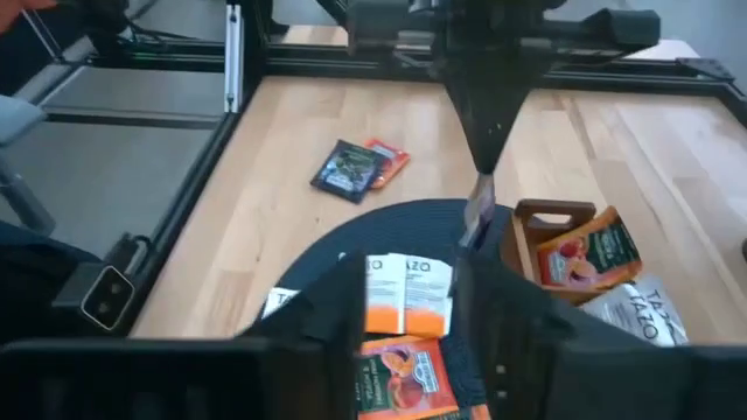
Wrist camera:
The forward offset of the wooden tray at (530, 231) from the gripper's fingertips along the gripper's axis is 24.0 centimeters.
The wooden tray at (530, 231) lies to the gripper's right.
